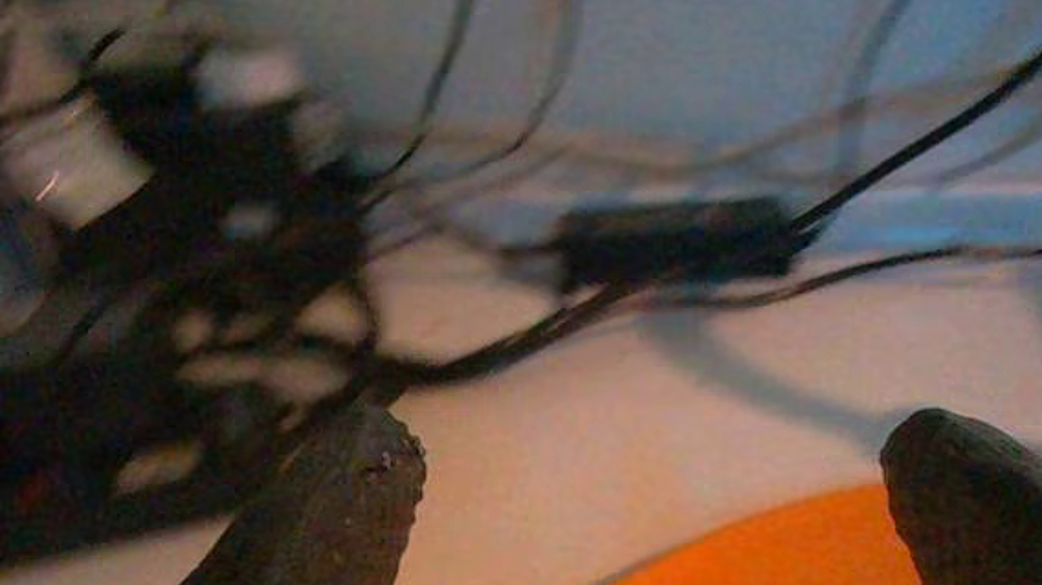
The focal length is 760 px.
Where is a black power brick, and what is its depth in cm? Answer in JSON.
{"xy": [727, 239], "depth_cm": 39.1}
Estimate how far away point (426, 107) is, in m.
0.439
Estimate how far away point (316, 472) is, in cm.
8.0
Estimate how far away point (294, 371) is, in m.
0.335
